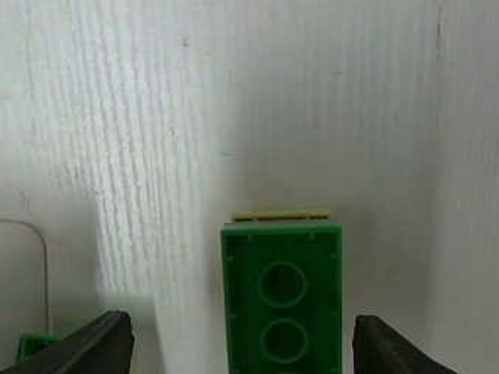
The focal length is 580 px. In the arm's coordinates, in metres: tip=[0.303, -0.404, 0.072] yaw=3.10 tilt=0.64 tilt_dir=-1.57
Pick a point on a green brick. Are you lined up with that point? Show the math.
Green brick: at (279, 264)
Where the gripper would land if it went straight down: (242, 316)
Offset right in the picture ≈ 0.010 m
Offset up in the picture ≈ 0.015 m
Picture right, in the arm's axes = (cos(yaw), sin(yaw)) = (cos(3.10), sin(3.10)) = (-0.999, 0.042)
Picture up, in the arm's axes = (-sin(yaw), cos(yaw)) = (-0.042, -0.999)
Move = offset right * picture right + offset up * picture up = 0.010 * (-0.999, 0.042) + 0.015 * (-0.042, -0.999) = (-0.011, -0.015) m
Target = tip + move = (0.303, -0.404) + (-0.011, -0.015) = (0.292, -0.419) m
Distance to move = sqrt((-0.011)^2 + (-0.015)^2) = 0.019 m
Lined up (within 0.02 m)? 0.019 < 0.02, so yes
